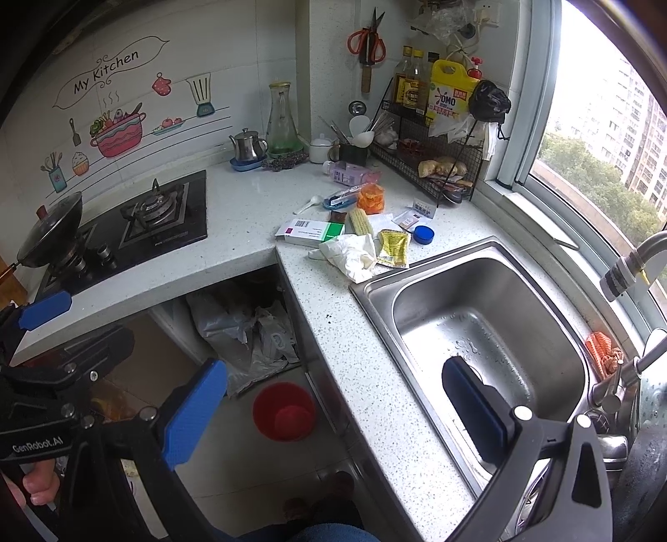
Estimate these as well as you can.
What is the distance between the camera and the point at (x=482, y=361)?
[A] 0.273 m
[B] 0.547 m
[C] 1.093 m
B
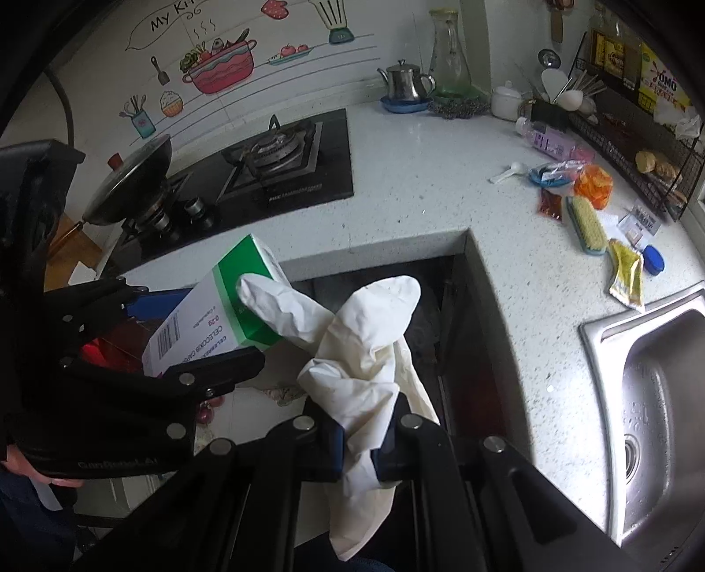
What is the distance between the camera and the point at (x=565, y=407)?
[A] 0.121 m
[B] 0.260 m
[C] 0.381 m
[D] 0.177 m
D
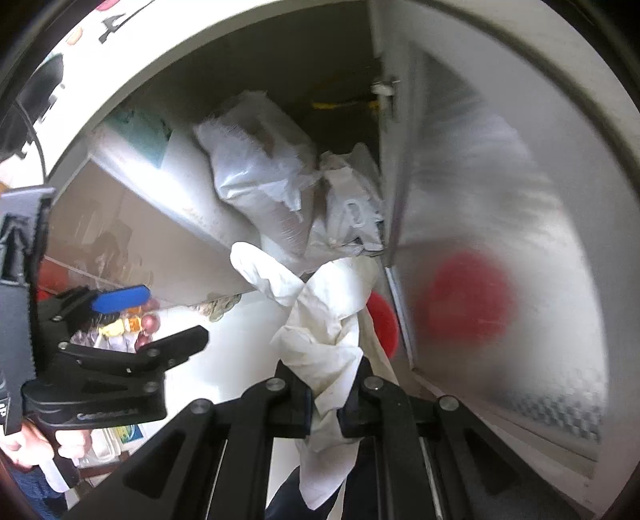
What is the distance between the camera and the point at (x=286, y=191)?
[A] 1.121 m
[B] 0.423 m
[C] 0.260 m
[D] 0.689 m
B
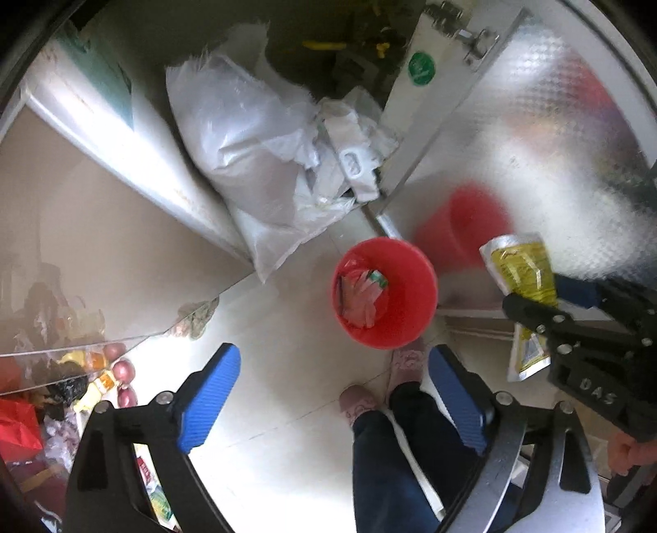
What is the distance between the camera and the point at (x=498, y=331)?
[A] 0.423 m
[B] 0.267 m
A
